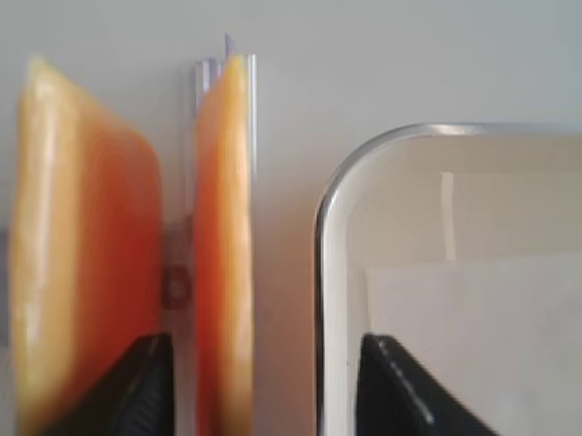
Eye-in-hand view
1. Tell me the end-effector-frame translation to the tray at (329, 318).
Right: 1.9 cm, down: 2.7 cm and forward: 6.0 cm
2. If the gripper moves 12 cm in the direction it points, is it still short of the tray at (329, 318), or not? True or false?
False
